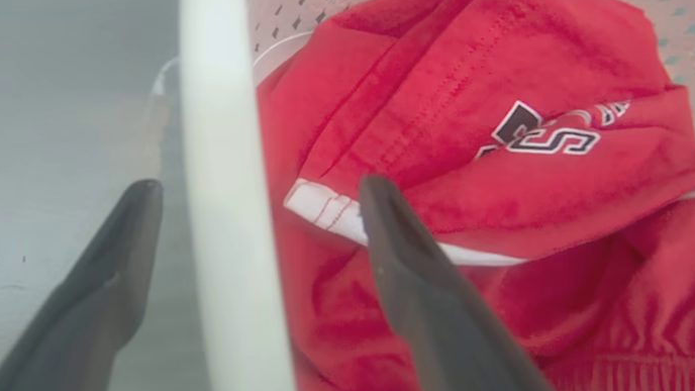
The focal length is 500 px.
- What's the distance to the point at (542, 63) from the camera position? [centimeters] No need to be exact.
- 19 centimeters
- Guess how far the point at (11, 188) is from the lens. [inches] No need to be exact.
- 9 inches
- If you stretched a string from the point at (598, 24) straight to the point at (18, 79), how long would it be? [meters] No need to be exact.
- 0.29 meters
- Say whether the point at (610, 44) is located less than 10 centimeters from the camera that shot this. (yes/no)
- no
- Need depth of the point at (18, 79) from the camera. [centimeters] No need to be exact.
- 25 centimeters
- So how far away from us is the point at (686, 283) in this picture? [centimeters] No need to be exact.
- 17 centimeters
